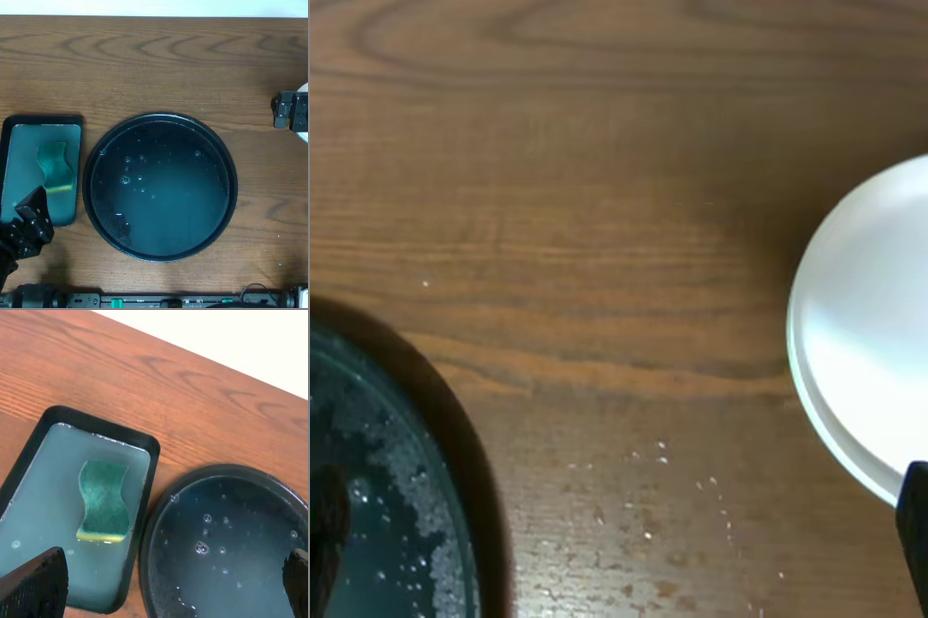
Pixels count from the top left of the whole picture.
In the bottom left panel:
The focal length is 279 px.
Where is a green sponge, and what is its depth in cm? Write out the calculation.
Position in the image: (103, 500)
Edges: (102, 541), (106, 461)
Size in the image = sqrt((106 - 102)**2 + (541 - 461)**2) = 80 px
True size ~ 11.8 cm
Depth = focal length * true size / size in the image = 279 * 11.8 / 80 = 41.2 cm
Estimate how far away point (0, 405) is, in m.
0.447
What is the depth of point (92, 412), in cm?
49.9
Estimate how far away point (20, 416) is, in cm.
44.8
